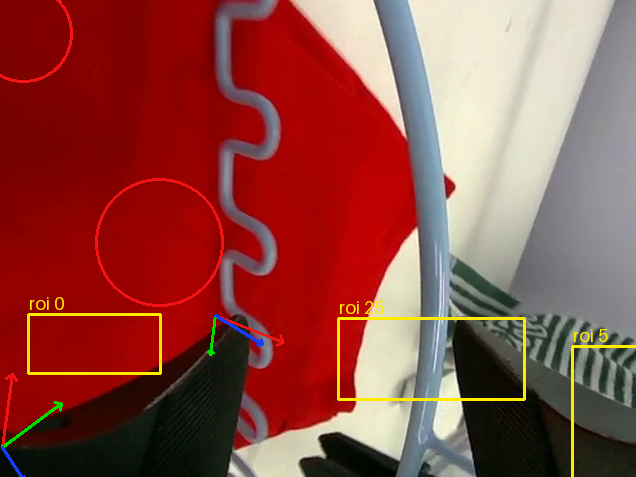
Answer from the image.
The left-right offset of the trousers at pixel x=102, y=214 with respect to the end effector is 8.8cm to the left.
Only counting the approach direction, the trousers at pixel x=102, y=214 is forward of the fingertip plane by 4.9cm.
